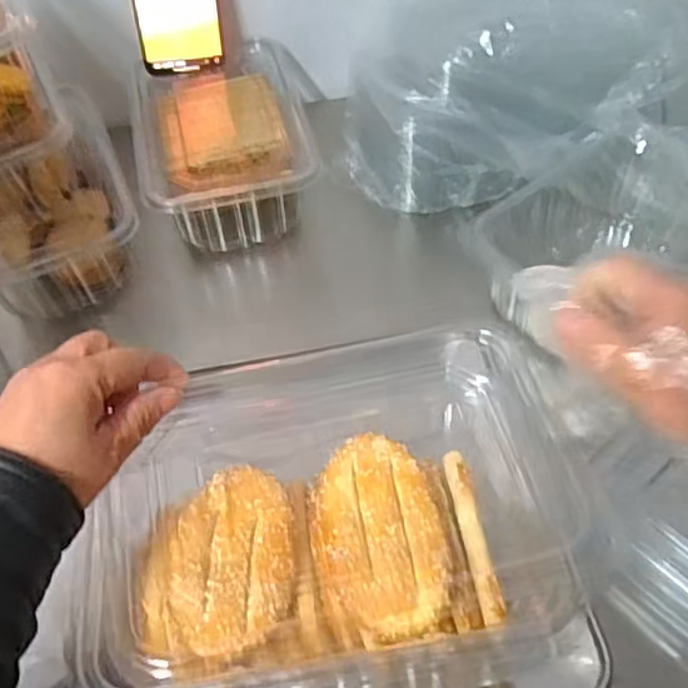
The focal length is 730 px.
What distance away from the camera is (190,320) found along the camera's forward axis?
75.2cm

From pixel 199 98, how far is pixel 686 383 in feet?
1.904

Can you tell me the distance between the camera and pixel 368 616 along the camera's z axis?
12.64 inches

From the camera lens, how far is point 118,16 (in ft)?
2.401

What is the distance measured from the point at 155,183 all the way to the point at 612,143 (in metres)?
0.414

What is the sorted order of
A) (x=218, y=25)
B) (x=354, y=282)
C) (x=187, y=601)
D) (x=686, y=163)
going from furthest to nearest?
(x=354, y=282) > (x=218, y=25) > (x=686, y=163) > (x=187, y=601)

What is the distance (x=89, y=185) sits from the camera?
64.2cm

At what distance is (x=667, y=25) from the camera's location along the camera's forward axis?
0.639 meters

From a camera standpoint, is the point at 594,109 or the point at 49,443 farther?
the point at 594,109

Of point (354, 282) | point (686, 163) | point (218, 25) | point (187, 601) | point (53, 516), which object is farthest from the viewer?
point (354, 282)

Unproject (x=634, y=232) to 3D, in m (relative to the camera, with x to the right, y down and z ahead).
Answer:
(0.277, -0.107, 0.699)

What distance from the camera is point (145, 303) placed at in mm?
735

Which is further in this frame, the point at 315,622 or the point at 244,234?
the point at 244,234

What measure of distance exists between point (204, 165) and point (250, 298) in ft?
0.472

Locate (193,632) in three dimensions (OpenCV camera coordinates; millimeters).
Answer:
(-65, 123, 314)

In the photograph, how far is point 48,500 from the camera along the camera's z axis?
288 millimetres

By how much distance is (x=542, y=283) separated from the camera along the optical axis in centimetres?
33.0

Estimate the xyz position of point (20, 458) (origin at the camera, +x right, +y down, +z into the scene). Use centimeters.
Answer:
(-12.7, 4.5, 28.8)

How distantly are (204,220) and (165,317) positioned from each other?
132 millimetres

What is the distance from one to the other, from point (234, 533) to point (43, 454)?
96mm

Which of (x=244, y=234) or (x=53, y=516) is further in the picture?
(x=244, y=234)

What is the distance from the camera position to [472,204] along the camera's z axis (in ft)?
2.386
